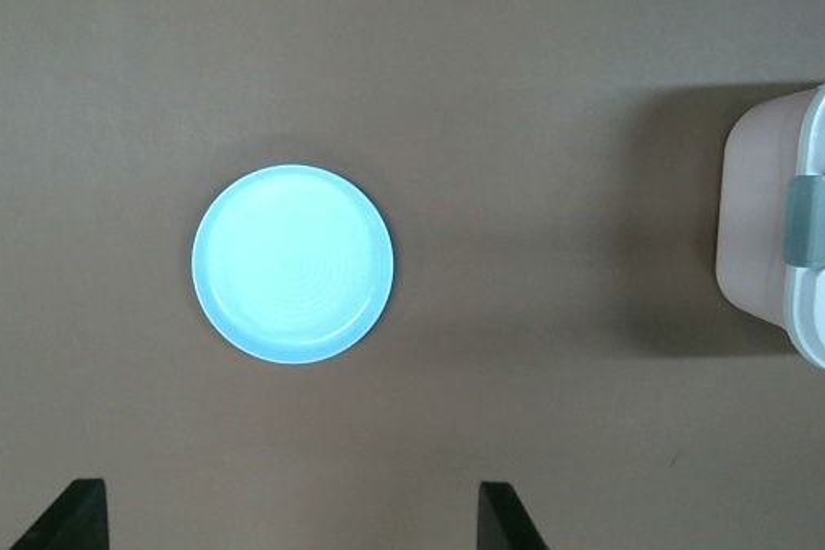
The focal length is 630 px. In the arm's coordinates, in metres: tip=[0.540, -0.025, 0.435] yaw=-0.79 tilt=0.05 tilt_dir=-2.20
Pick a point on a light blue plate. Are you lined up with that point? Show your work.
Light blue plate: pixel (291, 247)
Spot straight below the gripper: (317, 282)
Error right in the image ≈ -0.024 m
Error up in the image ≈ 0.034 m
Image right, in the arm's axes = (cos(yaw), sin(yaw)) = (cos(-0.79), sin(-0.79)) = (0.704, -0.710)
Image up, in the arm's axes = (-sin(yaw), cos(yaw)) = (0.710, 0.704)
Move = error right · image right + error up · image up = -0.024 · (0.704, -0.710) + 0.034 · (0.710, 0.704) = (0.007, 0.041) m
Target = tip + move = (0.540, -0.025) + (0.007, 0.041) = (0.547, 0.016) m
Length of the move = √(0.007² + 0.041²) = 0.042 m
Lined up (within 0.02 m)? 0.042 ≥ 0.02, so no
